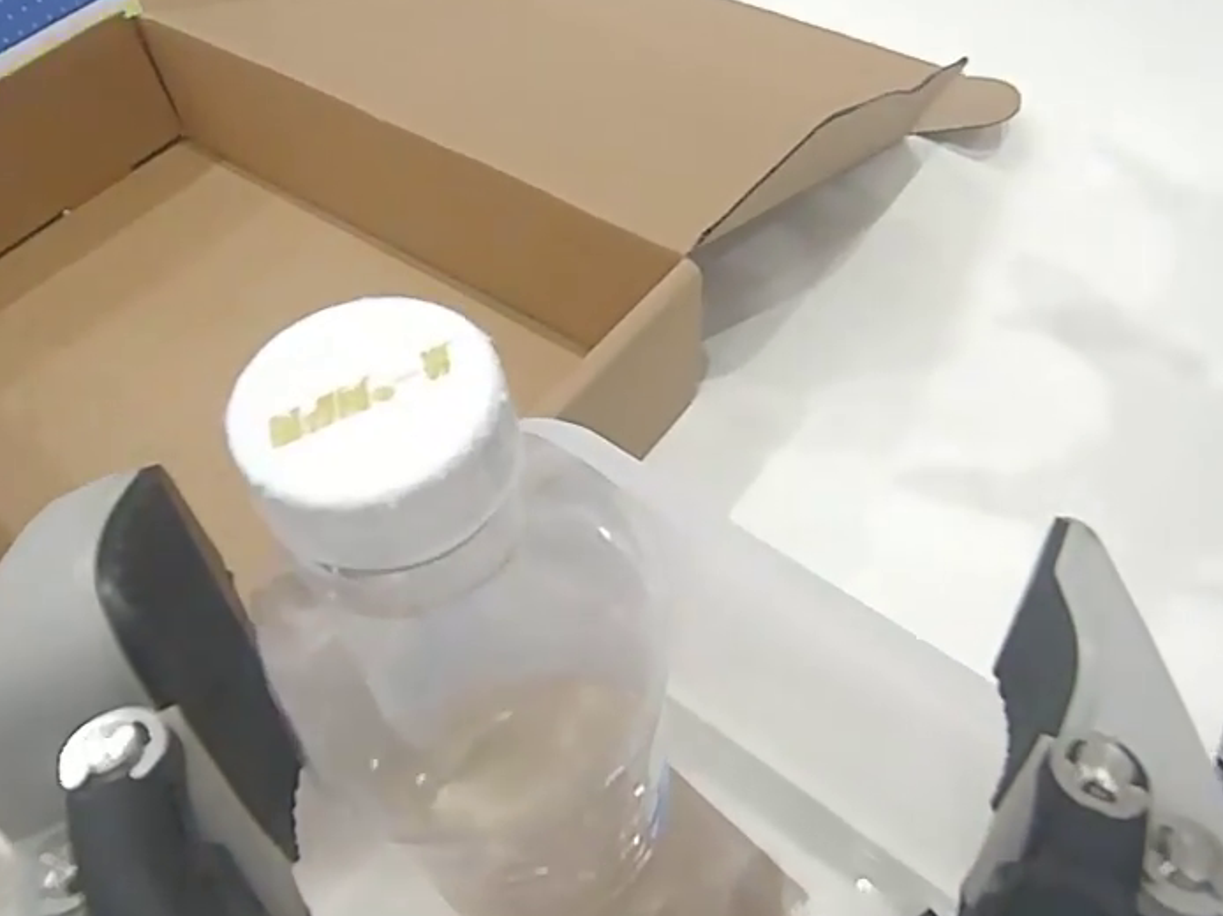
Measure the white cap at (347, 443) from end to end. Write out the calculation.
Real size: about 3.3 cm
Edges: (242, 475), (506, 396)
Apparent size = sqrt((506 - 242)^2 + (475 - 396)^2) = 276 px
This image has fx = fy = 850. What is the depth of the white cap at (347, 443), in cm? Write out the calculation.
Distance = focal length * real size / apparent size = 850 * 3.3 / 276 = 10.2 cm
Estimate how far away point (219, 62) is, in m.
0.37
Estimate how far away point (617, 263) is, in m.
0.29
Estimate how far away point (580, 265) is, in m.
0.31
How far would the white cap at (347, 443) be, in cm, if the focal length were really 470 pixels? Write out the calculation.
Distance = focal length * real size / apparent size = 470 * 3.3 / 276 = 5.6 cm
